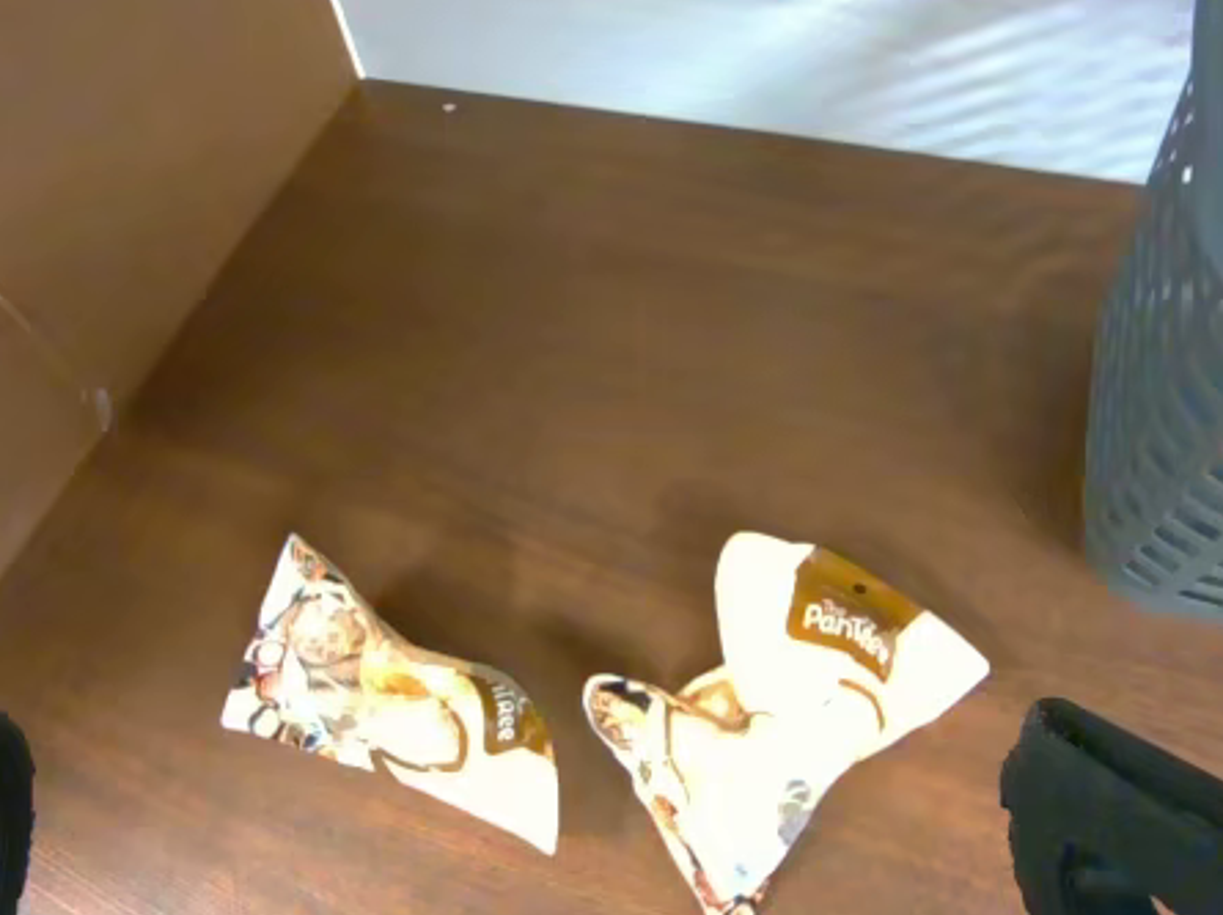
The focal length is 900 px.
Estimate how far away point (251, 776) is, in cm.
52.5
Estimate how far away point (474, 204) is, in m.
0.75
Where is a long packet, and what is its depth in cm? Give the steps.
Position in the image: (388, 707)
Endpoints: (257, 630), (552, 745)
Span in pixels = sqrt((552 - 257)^2 + (745 - 630)^2) = 317 px
True span: about 18.1 cm
Depth = focal length * true span / span in pixels = 900 * 18.1 / 317 = 51.4 cm
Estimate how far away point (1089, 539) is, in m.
0.51
